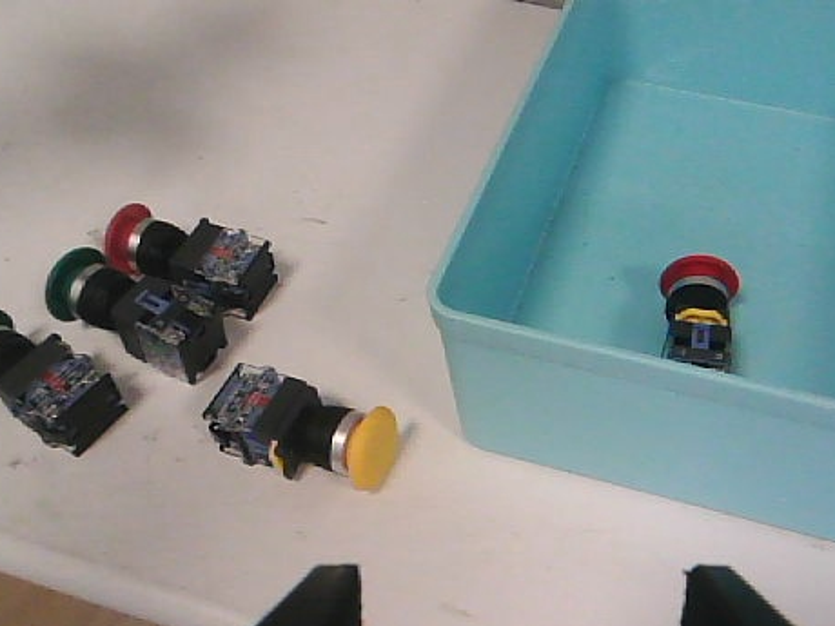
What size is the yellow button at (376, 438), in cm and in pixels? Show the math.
Real span ≈ 3.6 cm
Endpoints: (354, 484), (391, 411)
Span in pixels = √((391 − 354)² + (484 − 411)²) = 82 px
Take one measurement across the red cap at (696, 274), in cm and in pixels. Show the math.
Real span ≈ 3.7 cm
Endpoints: (663, 273), (739, 277)
Span in pixels = √((739 − 663)² + (277 − 273)²) = 76 px
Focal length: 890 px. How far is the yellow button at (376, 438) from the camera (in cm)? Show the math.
Distance = focal length × real span / span in pixels = 890 × 3.6 / 82 = 39.1 cm
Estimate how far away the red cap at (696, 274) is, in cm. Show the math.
Distance = focal length × real span / span in pixels = 890 × 3.7 / 76 = 43.3 cm
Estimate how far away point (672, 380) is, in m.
0.326
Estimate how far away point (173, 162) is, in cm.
52.9
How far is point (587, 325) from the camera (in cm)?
46.4
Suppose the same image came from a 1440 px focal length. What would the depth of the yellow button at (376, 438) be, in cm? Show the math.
Distance = focal length × real span / span in pixels = 1440 × 3.6 / 82 = 63.2 cm
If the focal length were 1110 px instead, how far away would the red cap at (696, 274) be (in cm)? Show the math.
Distance = focal length × real span / span in pixels = 1110 × 3.7 / 76 = 54.0 cm
